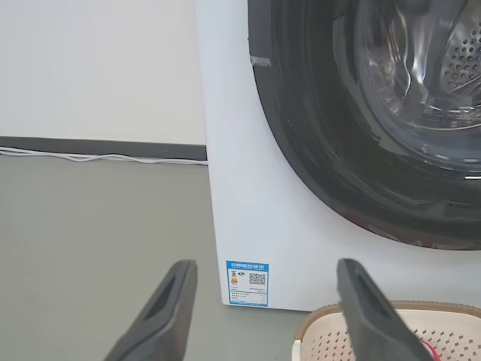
The width of the blue-edged label is 0.07 m.
The Euclidean distance from the blue-edged label near <249, 274> to the laundry basket near <479, 346> measures 0.35 m.
Measured from the camera, the laundry basket is 0.49 m away.
